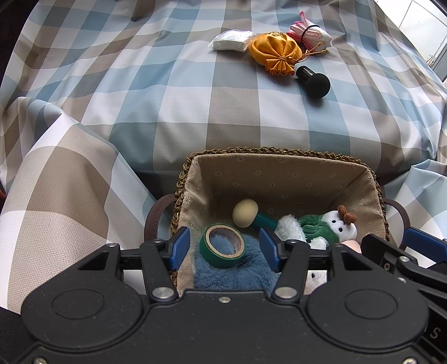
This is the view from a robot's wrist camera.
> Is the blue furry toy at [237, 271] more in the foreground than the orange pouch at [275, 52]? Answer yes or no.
yes
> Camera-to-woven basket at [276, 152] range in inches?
Close to 9.0 inches.
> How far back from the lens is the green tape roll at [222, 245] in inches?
Close to 8.4 inches.
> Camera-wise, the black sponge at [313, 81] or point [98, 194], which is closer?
I'd say point [98, 194].
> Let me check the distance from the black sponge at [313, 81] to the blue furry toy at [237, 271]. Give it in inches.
10.2 inches or so.
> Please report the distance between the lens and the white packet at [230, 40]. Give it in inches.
Roughly 11.0 inches from the viewpoint.
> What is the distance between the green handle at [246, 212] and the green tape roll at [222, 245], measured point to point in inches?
I'd say 2.3 inches.
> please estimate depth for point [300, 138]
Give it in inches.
Looks like 9.6 inches.
